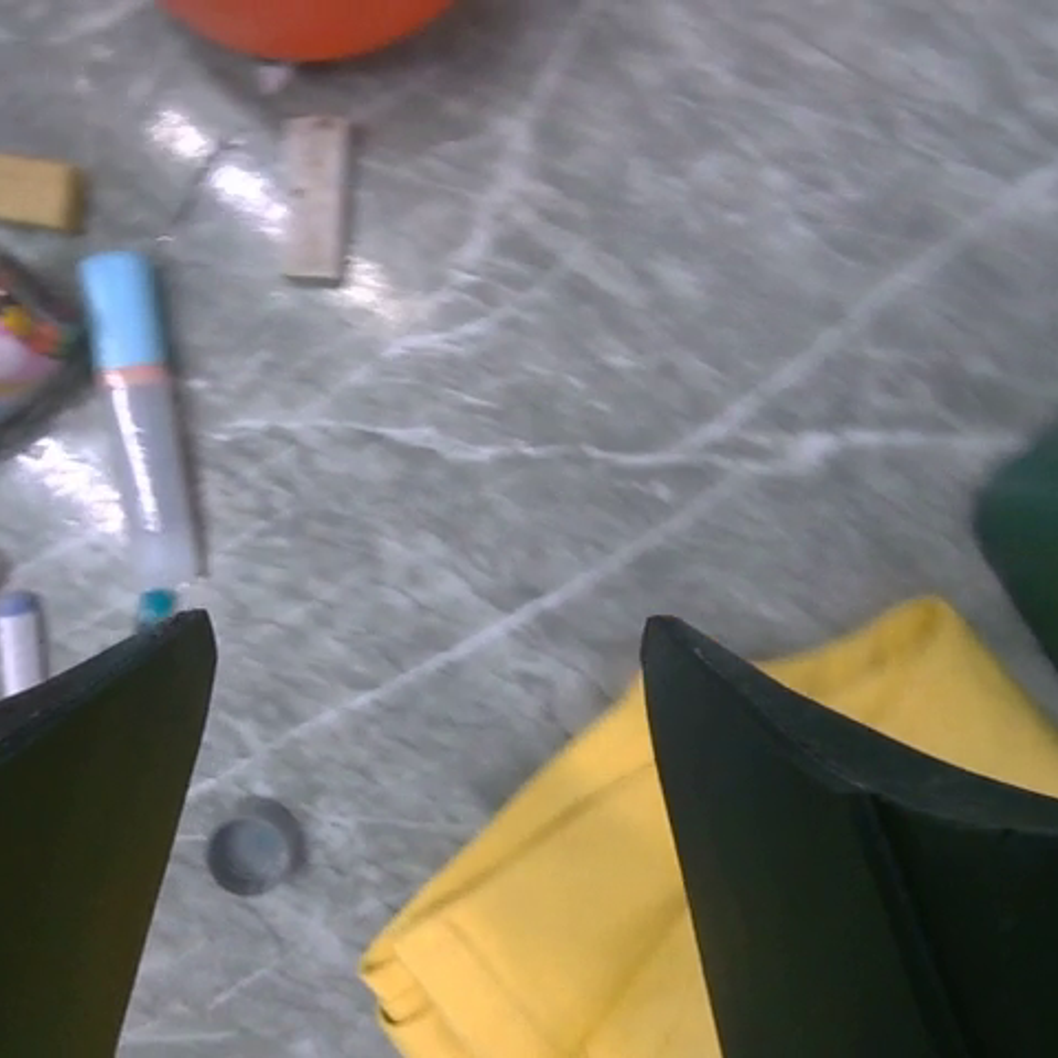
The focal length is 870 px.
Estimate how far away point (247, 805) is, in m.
0.330
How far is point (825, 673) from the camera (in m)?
0.306
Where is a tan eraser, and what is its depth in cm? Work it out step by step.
Location: (18, 188)
Edges: (24, 223), (34, 159)
Span in pixels = sqrt((34 - 24)^2 + (223 - 159)^2) = 65 px
Actual span ≈ 2.2 cm
Distance = focal length * actual span / span in pixels = 870 * 2.2 / 65 = 29.4 cm
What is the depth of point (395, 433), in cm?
31.6
